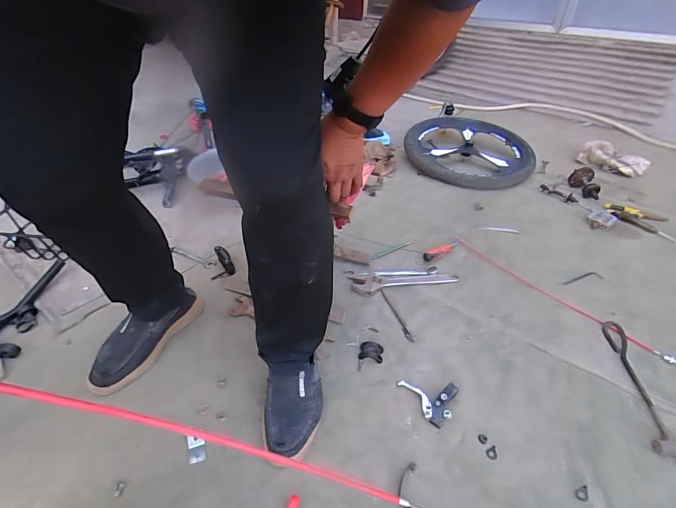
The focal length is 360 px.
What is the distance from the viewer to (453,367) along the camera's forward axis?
736 mm

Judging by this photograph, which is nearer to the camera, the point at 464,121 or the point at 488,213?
the point at 488,213

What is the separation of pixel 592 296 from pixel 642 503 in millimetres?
501

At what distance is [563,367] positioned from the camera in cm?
75.0

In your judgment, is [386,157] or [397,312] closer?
[397,312]

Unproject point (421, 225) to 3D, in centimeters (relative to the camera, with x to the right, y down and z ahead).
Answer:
(27.3, -9.4, 115.8)

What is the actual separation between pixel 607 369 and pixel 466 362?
0.29m

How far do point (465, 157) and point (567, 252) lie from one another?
0.65 m

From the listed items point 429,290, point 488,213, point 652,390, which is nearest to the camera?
point 652,390

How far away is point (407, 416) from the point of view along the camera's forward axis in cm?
64.7

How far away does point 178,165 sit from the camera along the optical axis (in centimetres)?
126.0

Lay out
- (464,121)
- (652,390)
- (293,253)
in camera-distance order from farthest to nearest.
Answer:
(464,121), (652,390), (293,253)

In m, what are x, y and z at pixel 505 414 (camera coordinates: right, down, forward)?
(0.305, 0.293, 0.651)

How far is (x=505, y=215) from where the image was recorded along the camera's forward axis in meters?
1.20

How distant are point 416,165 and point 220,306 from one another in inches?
38.94

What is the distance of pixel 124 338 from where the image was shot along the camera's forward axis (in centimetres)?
70.7

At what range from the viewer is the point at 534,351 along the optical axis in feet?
2.48

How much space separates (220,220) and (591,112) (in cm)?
233.2

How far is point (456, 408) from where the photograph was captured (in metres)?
0.66

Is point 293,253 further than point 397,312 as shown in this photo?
No

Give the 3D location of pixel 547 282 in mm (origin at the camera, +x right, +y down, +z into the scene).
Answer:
(572, 79, 973)

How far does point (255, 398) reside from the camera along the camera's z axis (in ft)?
2.18

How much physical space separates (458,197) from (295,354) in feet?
3.13
